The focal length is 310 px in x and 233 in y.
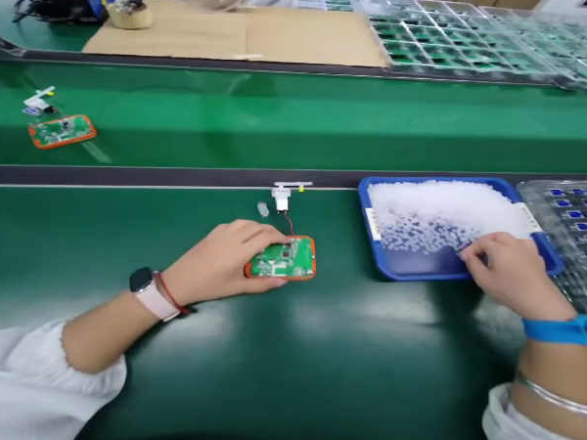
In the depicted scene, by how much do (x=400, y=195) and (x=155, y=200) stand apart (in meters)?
0.37

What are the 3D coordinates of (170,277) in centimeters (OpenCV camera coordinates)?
(-11.6, 6.7, 30.7)

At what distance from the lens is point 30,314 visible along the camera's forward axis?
563mm

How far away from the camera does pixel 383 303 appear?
0.38 m

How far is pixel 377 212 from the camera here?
40.6 cm

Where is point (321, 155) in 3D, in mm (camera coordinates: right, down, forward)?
(94, -293, 997)

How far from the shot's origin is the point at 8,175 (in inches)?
18.29

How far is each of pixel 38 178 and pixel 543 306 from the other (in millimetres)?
674

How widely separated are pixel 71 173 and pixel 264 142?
552 millimetres

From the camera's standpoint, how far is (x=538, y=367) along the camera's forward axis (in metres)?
0.30

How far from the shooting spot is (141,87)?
2.153 ft

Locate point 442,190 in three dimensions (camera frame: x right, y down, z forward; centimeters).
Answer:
(20.4, -5.6, 42.0)

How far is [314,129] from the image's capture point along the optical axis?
0.84 m

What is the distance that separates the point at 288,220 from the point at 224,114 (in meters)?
0.60

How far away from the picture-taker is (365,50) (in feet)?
1.89

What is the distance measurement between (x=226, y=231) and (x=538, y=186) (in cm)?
42.2

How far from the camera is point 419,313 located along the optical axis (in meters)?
0.38
